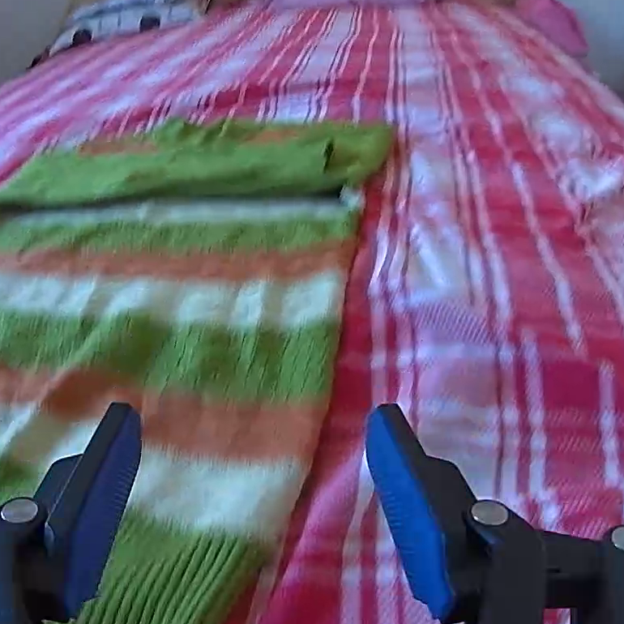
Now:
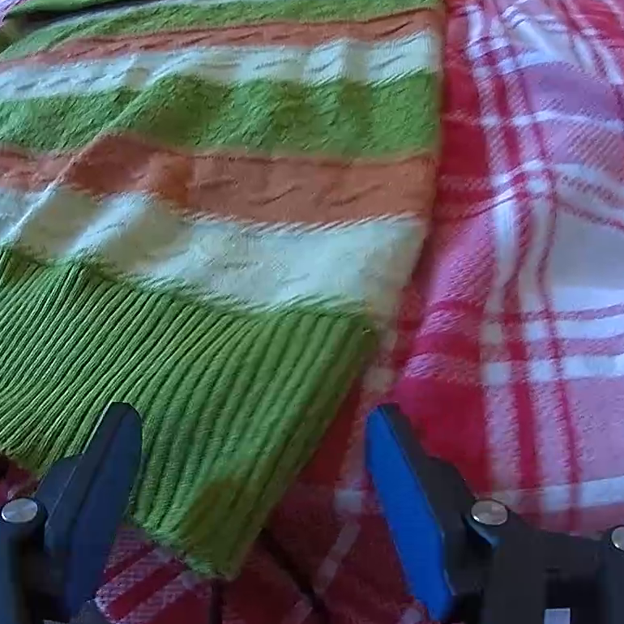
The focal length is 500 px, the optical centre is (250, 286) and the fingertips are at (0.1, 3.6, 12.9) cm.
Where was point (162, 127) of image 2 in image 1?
[117, 363]
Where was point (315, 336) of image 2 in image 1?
[220, 554]
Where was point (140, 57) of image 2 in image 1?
[100, 282]
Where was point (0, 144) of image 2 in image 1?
out of view
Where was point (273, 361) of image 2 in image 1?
[192, 569]
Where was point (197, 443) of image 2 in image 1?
[143, 620]
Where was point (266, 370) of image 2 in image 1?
[188, 575]
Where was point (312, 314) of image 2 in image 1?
[219, 538]
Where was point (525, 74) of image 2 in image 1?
[413, 312]
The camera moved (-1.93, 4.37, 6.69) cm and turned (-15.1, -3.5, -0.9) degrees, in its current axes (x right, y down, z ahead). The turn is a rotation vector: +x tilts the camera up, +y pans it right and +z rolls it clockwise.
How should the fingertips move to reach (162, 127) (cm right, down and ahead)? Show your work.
Match in image 1: (117, 363)
Lens distortion: too large to triangulate
Estimated depth ≈ 22.8 cm
Right of the camera ≈ -4.2 cm
Down from the camera ≈ -7.6 cm
Offset = (right, down, depth) - fingertips = (-4.2, -7.6, 22.8) - (0.1, 3.6, 12.9) = (-4.3, -11.2, 9.9) cm
Between the fingers? no
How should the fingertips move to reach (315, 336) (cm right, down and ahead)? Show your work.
Match in image 1: (220, 554)
Lens distortion: too large to triangulate
Estimated depth ≈ 14.0 cm
Right of the camera = (x - centre x) × depth / focal length = (315 - 250) × 14.0 / 500 = 1.8 cm
Down from the camera = (y - centre y) × depth / focal length = (336 - 286) × 14.0 / 500 = 1.4 cm
Offset = (right, down, depth) - fingertips = (1.8, 1.4, 14.0) - (0.1, 3.6, 12.9) = (1.7, -2.2, 1.1) cm
Between the fingers? no
